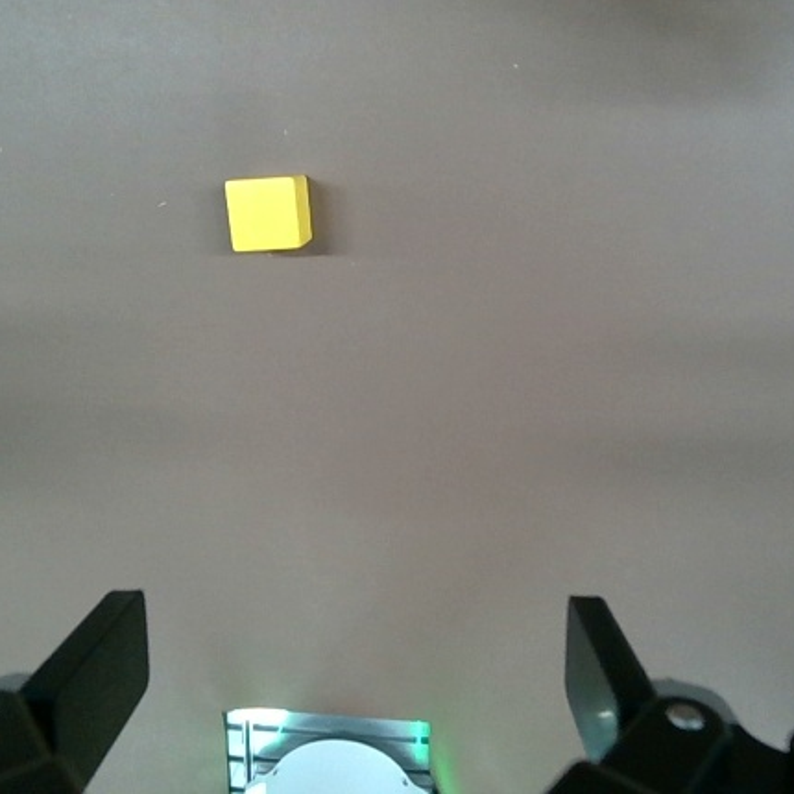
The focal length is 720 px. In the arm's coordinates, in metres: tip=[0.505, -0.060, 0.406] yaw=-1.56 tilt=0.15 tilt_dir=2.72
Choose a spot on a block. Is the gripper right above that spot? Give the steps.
Block: at (268, 211)
Going straight down, the gripper lands at: (425, 299)
Error right in the image ≈ -0.108 m
Error up in the image ≈ 0.070 m
Image right, in the arm's axes = (cos(yaw), sin(yaw)) = (cos(-1.56), sin(-1.56)) = (0.011, -1.000)
Image up, in the arm's axes = (-sin(yaw), cos(yaw)) = (1.000, 0.011)
Move = error right × image right + error up × image up = -0.108 × (0.011, -1.000) + 0.070 × (1.000, 0.011) = (0.069, 0.109) m
New position = tip + move = (0.505, -0.060) + (0.069, 0.109) = (0.574, 0.049) m
Length of the move = √(0.069² + 0.109²) = 0.129 m
Lined up (within 0.02 m)? 0.129 ≥ 0.02, so no
